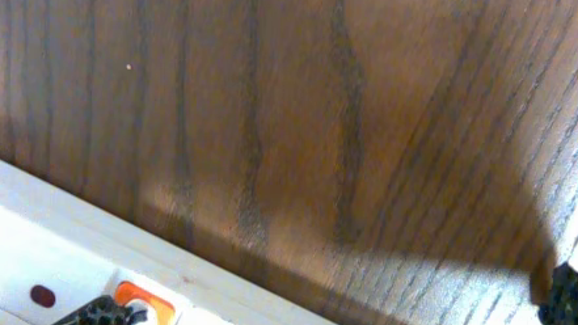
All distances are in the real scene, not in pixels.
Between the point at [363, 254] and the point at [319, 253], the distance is 11mm.
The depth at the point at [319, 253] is 108mm.
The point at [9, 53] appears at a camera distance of 118mm.
